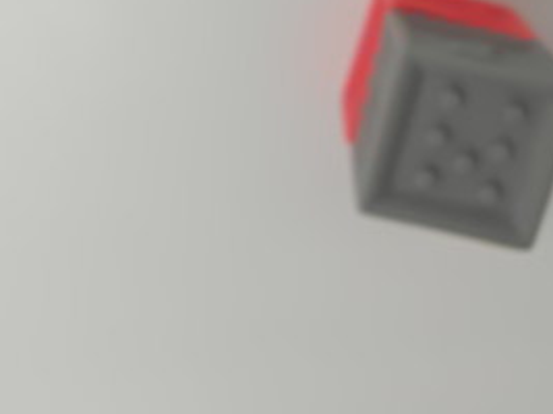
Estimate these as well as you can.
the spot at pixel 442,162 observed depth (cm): 31.3
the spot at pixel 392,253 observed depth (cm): 43.4
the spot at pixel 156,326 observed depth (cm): 44.8
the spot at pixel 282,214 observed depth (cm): 42.9
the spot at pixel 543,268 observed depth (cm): 43.5
